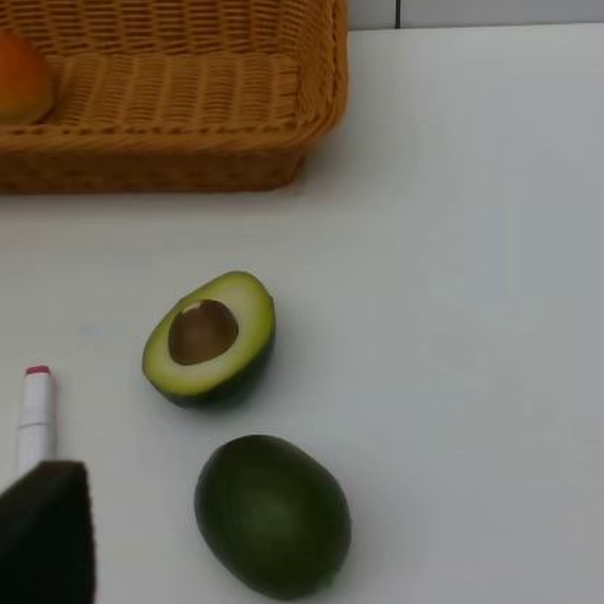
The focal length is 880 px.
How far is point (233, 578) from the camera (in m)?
0.395
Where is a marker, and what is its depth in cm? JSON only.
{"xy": [36, 422], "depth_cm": 43.8}
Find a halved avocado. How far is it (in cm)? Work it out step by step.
Pixel: (210, 347)
Endpoints: (163, 394), (267, 291)
Size in pixels = sqrt((267 - 163)^2 + (394 - 291)^2) = 146 px
Physical size: about 7.5 cm
Distance from the camera = focal length * physical size / size in pixels = 880 * 7.5 / 146 = 45.2 cm
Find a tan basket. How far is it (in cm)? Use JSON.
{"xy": [200, 72], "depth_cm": 64.1}
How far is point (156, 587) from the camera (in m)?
0.392
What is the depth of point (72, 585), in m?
0.105
